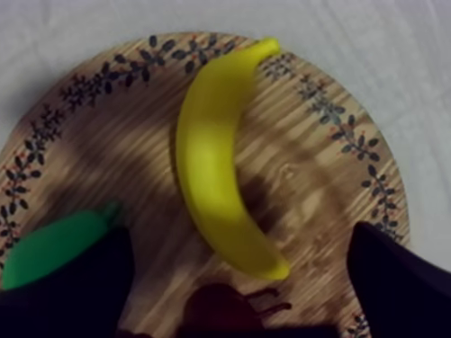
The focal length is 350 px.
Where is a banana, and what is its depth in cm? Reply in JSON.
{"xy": [213, 171], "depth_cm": 19.8}
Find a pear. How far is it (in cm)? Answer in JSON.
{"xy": [55, 253], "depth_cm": 17.7}
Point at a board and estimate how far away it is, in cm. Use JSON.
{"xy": [320, 180], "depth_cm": 24.5}
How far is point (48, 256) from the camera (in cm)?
17.4
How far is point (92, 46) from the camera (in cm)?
21.2
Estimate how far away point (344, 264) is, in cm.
25.7
